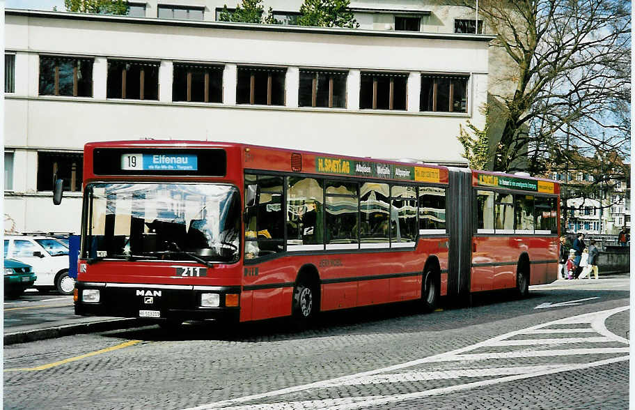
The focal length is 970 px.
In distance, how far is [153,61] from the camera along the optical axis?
36.9m

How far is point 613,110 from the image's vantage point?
1564 inches

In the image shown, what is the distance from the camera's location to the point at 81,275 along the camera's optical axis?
44.9 ft

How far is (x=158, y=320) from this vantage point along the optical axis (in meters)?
14.9

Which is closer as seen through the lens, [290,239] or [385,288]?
[290,239]

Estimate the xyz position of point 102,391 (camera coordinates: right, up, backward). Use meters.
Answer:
(-1.99, -1.72, -8.95)

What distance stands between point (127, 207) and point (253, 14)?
3020cm

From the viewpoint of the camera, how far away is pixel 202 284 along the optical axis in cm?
1300

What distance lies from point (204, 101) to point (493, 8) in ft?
43.5

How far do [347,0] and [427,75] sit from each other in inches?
302

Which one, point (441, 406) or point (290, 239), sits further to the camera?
point (290, 239)

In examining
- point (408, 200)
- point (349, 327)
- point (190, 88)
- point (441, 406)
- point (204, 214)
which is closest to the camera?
point (441, 406)

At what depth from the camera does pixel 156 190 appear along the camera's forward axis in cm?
1337

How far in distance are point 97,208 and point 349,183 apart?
4.63 meters

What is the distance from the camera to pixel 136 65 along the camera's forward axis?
36875mm

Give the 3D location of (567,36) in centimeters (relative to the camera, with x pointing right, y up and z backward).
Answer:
(1043, 700, -4034)

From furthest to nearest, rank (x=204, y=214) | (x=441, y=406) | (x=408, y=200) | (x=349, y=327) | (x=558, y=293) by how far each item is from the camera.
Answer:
1. (x=558, y=293)
2. (x=408, y=200)
3. (x=349, y=327)
4. (x=204, y=214)
5. (x=441, y=406)

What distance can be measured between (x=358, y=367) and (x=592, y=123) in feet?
106

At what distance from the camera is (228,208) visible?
13.2m

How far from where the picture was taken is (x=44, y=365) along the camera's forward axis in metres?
10.9

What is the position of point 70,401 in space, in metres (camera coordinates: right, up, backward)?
(-2.13, -1.70, -8.38)

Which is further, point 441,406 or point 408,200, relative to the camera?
point 408,200

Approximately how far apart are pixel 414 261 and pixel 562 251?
81.8ft
